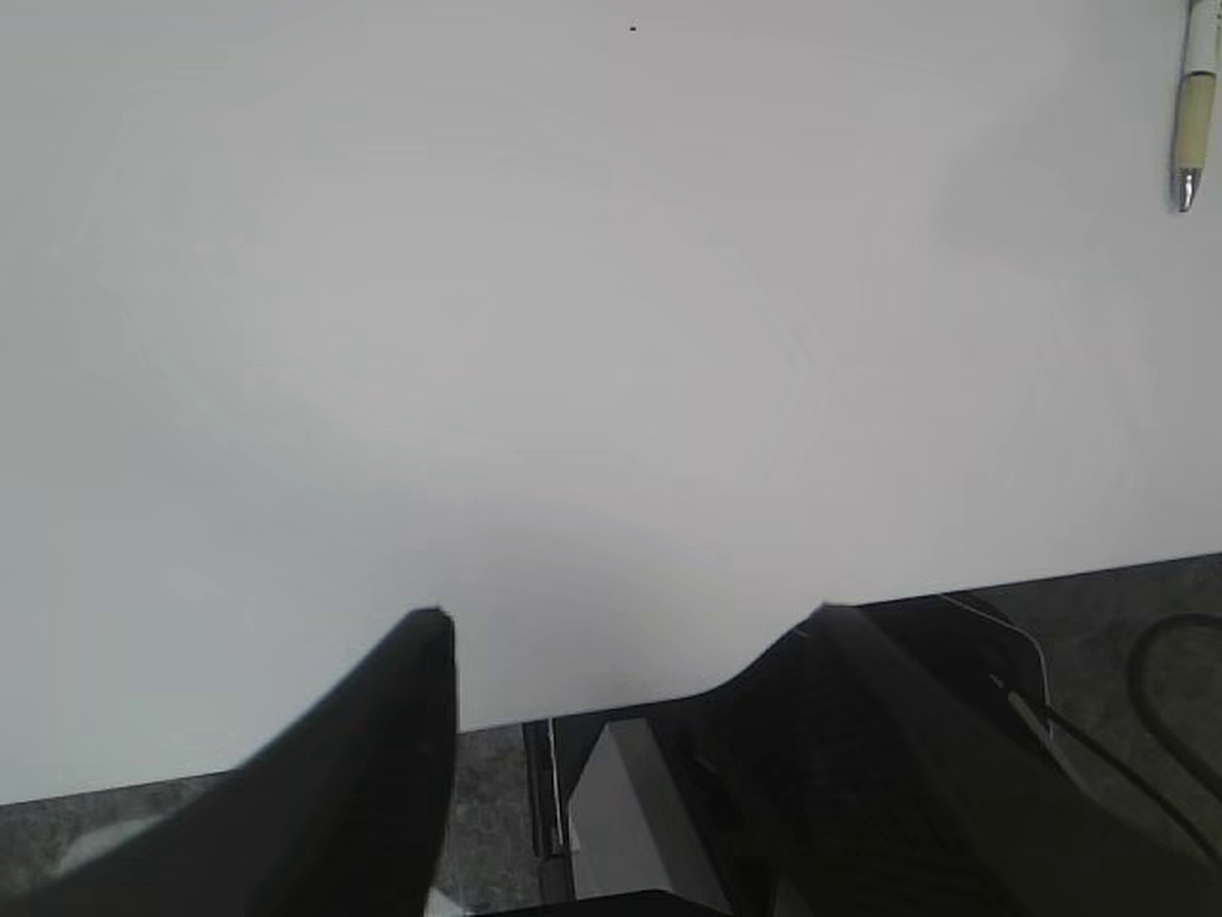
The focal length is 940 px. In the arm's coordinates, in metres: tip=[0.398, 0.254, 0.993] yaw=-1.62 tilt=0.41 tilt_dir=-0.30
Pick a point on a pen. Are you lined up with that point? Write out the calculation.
Pen: pixel (1198, 81)
Spot straight below the gripper: (551, 531)
Error right in the image ≈ 0.247 m
Error up in the image ≈ 0.175 m
Image right, in the arm's axes = (cos(yaw), sin(yaw)) = (cos(-1.62), sin(-1.62)) = (-0.049, -0.999)
Image up, in the arm's axes = (-sin(yaw), cos(yaw)) = (0.999, -0.049)
Move = error right · image right + error up · image up = 0.247 · (-0.049, -0.999) + 0.175 · (0.999, -0.049) = (0.163, -0.255) m
Target = tip + move = (0.398, 0.254) + (0.163, -0.255) = (0.561, -0.001) m
Length of the move = √(0.163² + (-0.255)²) = 0.303 m
Lined up (within 0.02 m)? 0.303 ≥ 0.02, so no
